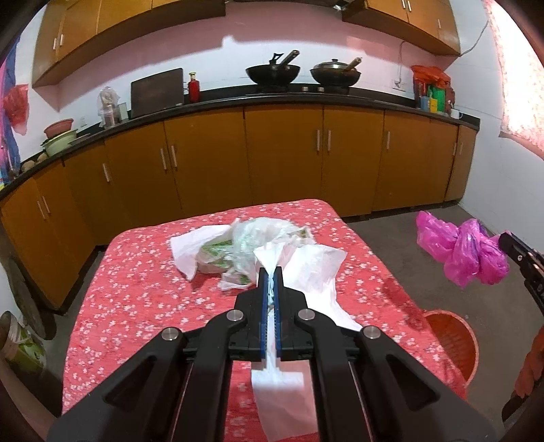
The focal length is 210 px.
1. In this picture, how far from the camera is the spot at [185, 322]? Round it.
about 0.25 m
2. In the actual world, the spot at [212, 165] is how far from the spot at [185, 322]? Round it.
about 0.84 m
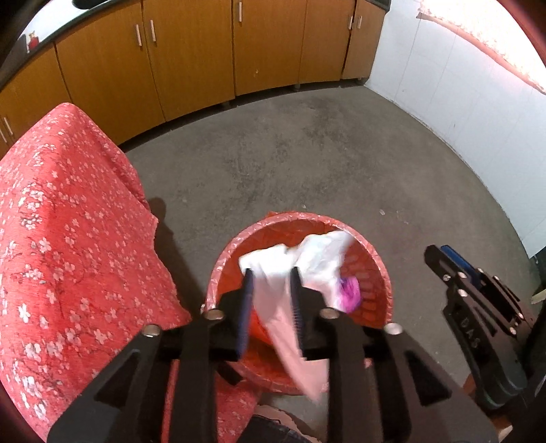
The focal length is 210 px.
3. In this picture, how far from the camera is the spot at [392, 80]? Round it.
about 1.14 m
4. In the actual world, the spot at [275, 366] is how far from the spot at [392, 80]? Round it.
about 1.81 m
